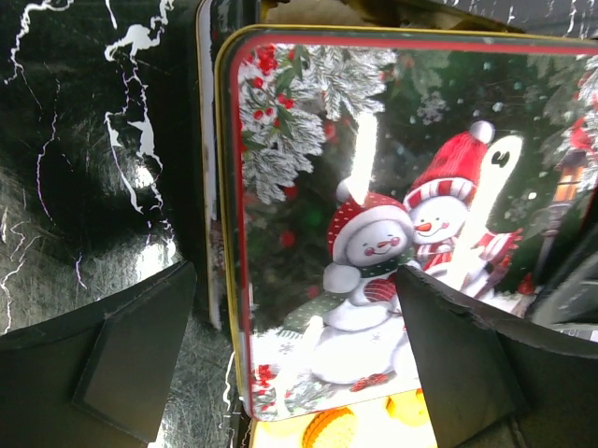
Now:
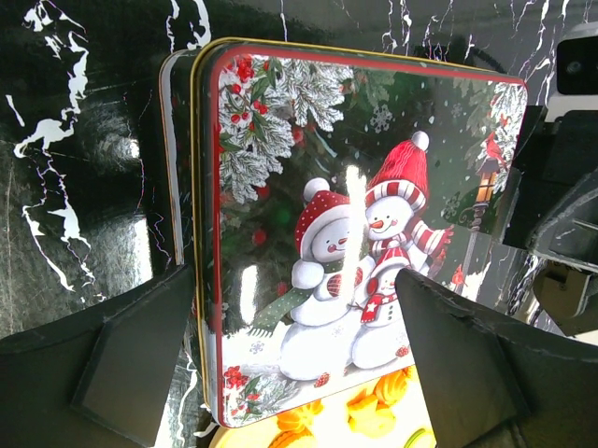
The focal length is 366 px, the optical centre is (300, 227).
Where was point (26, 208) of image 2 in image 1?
[108, 115]
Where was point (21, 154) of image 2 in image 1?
[111, 57]
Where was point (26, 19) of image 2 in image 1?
out of view
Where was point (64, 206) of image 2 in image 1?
[142, 119]
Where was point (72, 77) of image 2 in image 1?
out of view
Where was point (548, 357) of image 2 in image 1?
on the gripper
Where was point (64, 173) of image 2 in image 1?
[146, 83]
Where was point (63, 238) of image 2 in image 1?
[138, 153]
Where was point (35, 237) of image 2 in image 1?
[113, 148]
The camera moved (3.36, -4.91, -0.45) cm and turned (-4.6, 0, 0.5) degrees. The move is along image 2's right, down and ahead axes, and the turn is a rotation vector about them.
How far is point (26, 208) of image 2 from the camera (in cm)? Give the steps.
In image 1: (108, 115)
Lens distortion: small
Corrected for the turn = (108, 115) rotated by (4.6, 0, -0.5) degrees = (101, 84)
Parallax in y = 84 - 208 = -124 px
Pixels from centre = 84 - 227 = -143 px
Depth = (focal length × move down - pixels from centre × move ahead) / parallax = (366 × (-4.91) - (-143) × (-0.45)) / (-124) = (-1797.06 - 64.35) / (-124) = -1861.41 / (-124) = 15.0 cm
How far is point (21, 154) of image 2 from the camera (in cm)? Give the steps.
In image 1: (111, 57)
Lens distortion: small
Corrected for the turn = (111, 57) rotated by (4.6, 0, -0.5) degrees = (101, 22)
Parallax in y = 22 - 154 = -132 px
Pixels from centre = 22 - 227 = -205 px
Depth = (focal length × move down - pixels from centre × move ahead) / parallax = (366 × (-4.91) - (-205) × (-0.45)) / (-132) = (-1797.06 - 92.25) / (-132) = -1889.31 / (-132) = 14.3 cm
